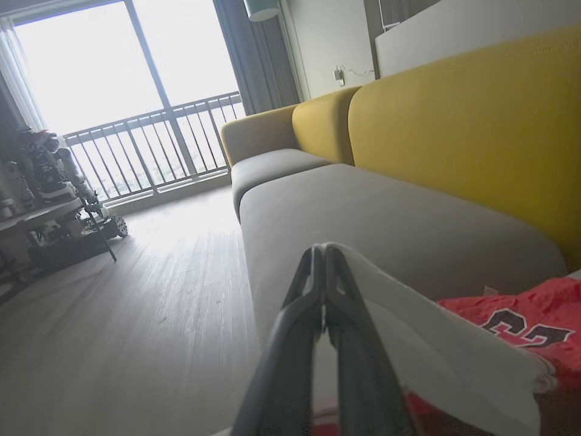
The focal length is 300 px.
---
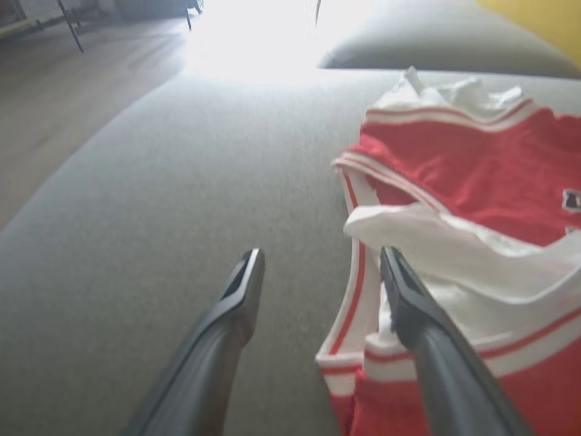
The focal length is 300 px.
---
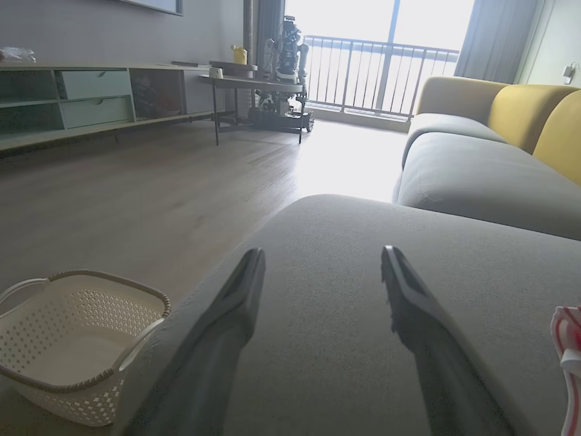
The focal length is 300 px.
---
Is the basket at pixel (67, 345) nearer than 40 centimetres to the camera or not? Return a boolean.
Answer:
False
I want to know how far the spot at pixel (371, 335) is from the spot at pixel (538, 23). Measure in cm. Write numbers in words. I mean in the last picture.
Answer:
Three hundred eighty-four centimetres
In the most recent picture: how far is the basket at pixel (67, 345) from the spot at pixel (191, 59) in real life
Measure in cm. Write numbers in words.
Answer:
Two hundred eighty-six centimetres
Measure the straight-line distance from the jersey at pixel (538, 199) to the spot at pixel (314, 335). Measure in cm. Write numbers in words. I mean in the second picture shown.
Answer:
Eighteen centimetres
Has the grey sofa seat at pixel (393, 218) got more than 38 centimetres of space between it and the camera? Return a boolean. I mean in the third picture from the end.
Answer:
True
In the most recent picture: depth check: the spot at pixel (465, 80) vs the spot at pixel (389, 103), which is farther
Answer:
The spot at pixel (389, 103)
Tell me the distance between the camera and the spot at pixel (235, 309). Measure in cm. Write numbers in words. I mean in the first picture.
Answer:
One hundred nineteen centimetres
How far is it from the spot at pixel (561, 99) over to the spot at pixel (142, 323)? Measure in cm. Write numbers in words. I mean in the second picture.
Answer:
Forty-five centimetres
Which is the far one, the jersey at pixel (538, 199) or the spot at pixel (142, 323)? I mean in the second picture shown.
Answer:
The jersey at pixel (538, 199)
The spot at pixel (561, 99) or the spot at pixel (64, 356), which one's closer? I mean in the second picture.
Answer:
The spot at pixel (64, 356)
